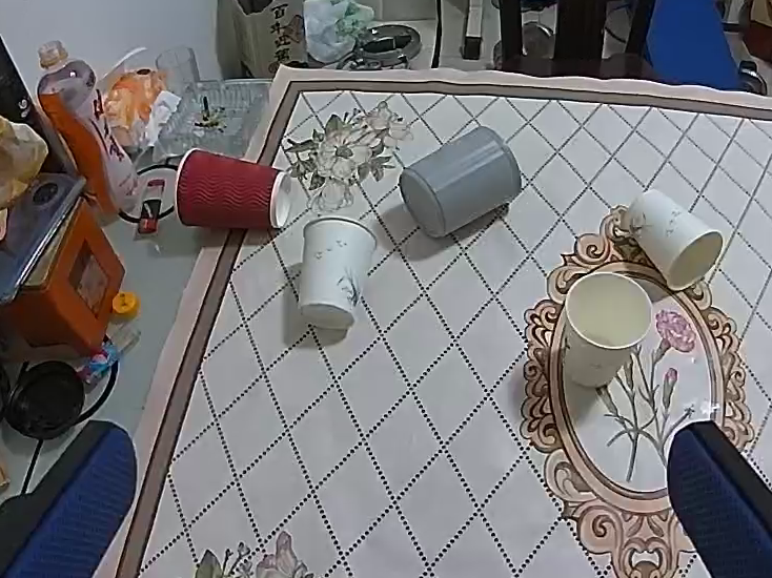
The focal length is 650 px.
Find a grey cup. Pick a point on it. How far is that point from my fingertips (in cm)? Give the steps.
Where the fingertips would meet: at (396, 404), depth ≈ 13.1 cm
Grey cup: at (472, 174), depth ≈ 63.5 cm
Forward = object depth − fingertip depth = 63.5 − 13.1 = 50.4 cm
Right of the fingertips ≈ 7.5 cm
Down from the fingertips ≈ -9.5 cm
Distance = √(forward² + right² + down²) = √(50.4² + 7.5² + (-9.5)²) = 51.8 cm
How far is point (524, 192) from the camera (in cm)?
71.0
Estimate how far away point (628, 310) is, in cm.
50.4
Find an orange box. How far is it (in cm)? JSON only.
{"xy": [63, 303], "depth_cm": 54.6}
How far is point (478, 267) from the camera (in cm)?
64.8
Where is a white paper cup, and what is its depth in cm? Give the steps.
Position in the image: (338, 246)
Edges: (324, 328), (343, 216)
Size in the image = √((343 − 324)² + (328 − 216)²) = 114 px
True size ≈ 10.6 cm
Distance from the camera = focal length × true size / size in the image = 650 × 10.6 / 114 = 60.4 cm
